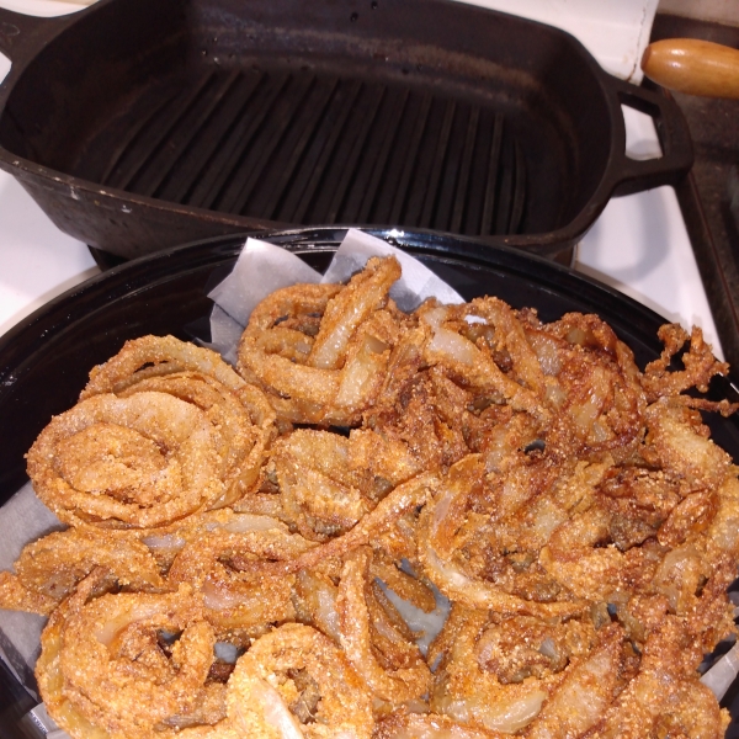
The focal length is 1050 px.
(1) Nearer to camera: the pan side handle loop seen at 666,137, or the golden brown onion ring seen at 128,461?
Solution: The golden brown onion ring.
